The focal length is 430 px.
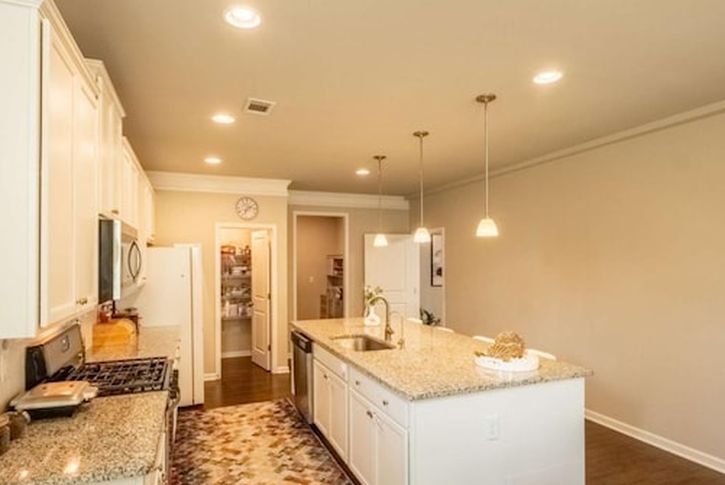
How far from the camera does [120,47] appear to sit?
2.24m

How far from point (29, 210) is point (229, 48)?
1377 millimetres

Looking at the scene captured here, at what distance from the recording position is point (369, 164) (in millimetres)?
4806

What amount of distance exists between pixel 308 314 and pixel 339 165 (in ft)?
12.8

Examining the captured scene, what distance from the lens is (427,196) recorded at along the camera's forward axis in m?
6.73

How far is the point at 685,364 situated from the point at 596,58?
2.39m

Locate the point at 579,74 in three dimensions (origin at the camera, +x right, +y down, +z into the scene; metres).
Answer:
(1.28, -0.98, 2.55)

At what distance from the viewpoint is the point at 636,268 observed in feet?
11.7

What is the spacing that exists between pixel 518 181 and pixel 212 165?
347 centimetres

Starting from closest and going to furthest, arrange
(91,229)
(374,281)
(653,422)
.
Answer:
(91,229), (653,422), (374,281)

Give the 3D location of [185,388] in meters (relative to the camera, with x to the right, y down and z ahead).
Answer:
(-1.80, 1.50, 4.32)

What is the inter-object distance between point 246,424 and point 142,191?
237cm

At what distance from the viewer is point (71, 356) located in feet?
7.78

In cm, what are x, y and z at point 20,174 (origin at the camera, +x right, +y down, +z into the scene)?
(-98, -19, 125)

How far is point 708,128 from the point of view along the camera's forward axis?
10.2ft

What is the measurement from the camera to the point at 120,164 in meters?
2.63

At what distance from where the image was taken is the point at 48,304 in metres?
1.31

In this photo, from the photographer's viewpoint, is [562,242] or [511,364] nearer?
[511,364]

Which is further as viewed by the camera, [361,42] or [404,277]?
[404,277]

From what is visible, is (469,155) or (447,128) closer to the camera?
(447,128)

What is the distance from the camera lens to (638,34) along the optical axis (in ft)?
6.91

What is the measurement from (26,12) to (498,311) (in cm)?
491

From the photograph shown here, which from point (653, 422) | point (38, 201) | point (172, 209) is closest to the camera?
point (38, 201)
